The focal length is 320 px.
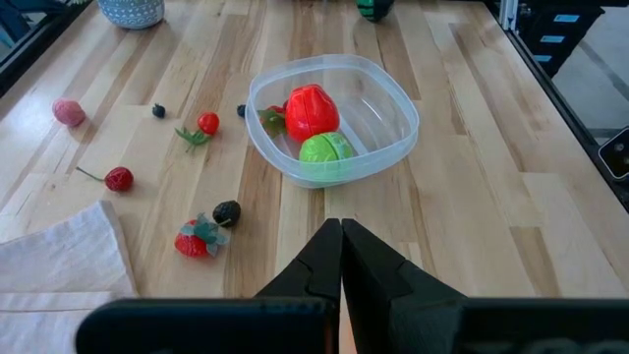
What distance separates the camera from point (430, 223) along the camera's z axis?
31.3 centimetres

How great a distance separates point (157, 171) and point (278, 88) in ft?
0.621

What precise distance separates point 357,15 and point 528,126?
13.55 inches

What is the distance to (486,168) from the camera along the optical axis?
360mm

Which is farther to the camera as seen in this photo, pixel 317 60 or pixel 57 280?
pixel 317 60

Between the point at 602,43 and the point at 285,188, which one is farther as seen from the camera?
the point at 602,43

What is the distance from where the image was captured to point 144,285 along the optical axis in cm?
26.6

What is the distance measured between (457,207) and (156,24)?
54.0 centimetres

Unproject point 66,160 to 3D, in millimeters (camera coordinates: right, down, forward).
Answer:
(-274, -21, 344)

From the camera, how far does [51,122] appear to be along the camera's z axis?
1.242 ft

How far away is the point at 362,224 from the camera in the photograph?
12.20 inches

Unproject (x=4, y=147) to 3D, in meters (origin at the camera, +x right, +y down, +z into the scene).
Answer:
(-0.348, -0.036, 0.351)

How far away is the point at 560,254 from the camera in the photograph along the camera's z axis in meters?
0.299

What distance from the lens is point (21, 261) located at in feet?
0.875

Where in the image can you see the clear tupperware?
(393,102)

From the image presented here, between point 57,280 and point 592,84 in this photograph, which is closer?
point 57,280

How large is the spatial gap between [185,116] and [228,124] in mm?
57

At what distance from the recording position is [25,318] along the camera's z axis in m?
0.241
